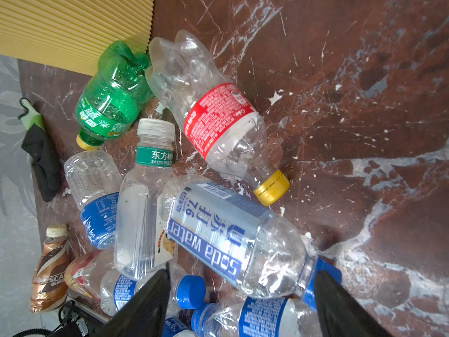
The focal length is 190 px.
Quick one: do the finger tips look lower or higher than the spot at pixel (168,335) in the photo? The finger tips are higher in the photo.
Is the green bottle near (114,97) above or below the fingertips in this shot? In the shot, the green bottle near (114,97) is above the fingertips.
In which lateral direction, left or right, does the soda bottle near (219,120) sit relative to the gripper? The answer is left.
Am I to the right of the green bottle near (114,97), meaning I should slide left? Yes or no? Yes
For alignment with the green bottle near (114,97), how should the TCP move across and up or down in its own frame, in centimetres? Move 14.1 cm left and 5.9 cm up.
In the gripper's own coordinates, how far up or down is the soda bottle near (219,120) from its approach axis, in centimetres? It's 5.5 cm up.
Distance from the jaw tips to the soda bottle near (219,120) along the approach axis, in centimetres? It's 8.2 cm.
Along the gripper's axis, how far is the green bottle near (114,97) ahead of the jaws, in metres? Around 0.170 m forward.
